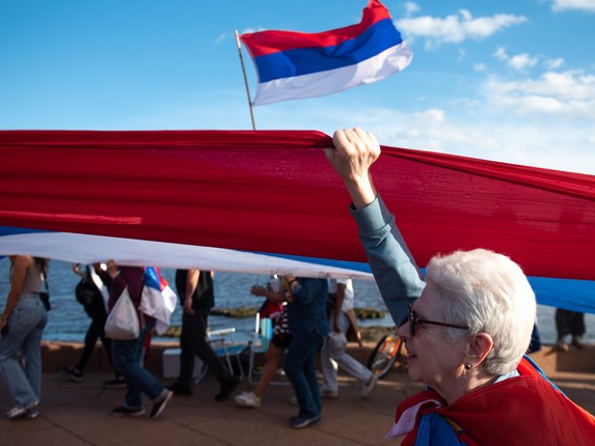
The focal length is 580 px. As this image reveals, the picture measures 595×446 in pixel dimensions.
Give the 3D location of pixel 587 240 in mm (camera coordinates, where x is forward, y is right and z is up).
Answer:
(2566, 1295, -77)

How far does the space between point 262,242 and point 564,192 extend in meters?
1.32

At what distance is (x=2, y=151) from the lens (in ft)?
7.34

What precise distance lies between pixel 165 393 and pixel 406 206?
4.41 metres

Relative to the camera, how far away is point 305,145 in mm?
2129

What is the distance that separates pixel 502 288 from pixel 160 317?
17.1ft

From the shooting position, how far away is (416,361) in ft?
5.36

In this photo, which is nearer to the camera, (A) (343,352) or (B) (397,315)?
(B) (397,315)

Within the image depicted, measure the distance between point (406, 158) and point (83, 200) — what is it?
134cm

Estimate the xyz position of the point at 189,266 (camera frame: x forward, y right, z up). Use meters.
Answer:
(5.32, -1.00, -0.40)

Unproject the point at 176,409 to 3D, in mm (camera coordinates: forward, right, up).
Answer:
(6450, -1361, -2088)

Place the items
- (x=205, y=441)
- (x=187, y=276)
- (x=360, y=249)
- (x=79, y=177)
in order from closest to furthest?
(x=79, y=177) < (x=360, y=249) < (x=205, y=441) < (x=187, y=276)

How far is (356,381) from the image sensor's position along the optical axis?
784 centimetres

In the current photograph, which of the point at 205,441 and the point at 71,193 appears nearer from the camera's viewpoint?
the point at 71,193

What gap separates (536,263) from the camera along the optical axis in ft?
8.95

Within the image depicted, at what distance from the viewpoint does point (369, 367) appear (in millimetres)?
7861

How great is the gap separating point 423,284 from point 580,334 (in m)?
7.83

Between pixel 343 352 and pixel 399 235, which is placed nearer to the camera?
pixel 399 235

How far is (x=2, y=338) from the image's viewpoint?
19.4 feet

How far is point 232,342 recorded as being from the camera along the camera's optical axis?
8339 mm

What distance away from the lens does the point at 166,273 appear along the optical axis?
54428 millimetres

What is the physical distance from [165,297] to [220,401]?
4.78 feet

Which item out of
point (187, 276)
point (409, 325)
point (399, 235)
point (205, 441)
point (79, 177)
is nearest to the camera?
point (409, 325)
